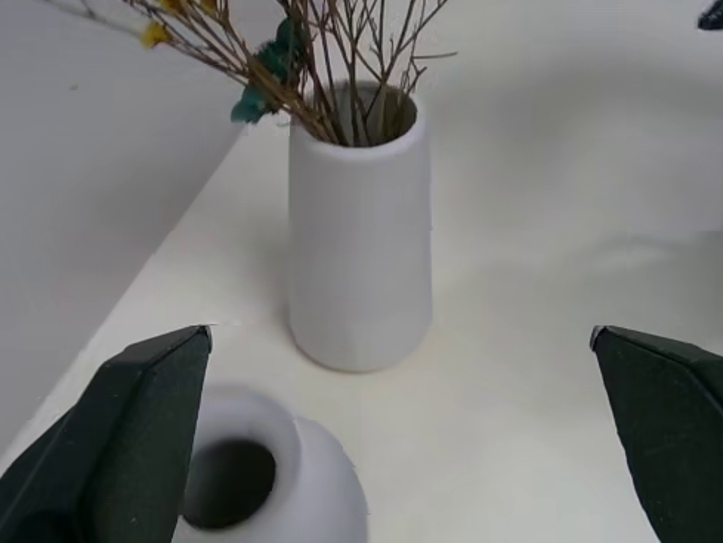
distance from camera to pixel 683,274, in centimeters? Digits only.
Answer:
36.3
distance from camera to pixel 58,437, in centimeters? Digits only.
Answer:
6.3
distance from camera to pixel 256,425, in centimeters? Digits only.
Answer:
15.9
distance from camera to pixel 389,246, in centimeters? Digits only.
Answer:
25.4
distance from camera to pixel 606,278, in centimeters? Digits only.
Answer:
36.0
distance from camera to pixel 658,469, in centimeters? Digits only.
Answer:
8.4
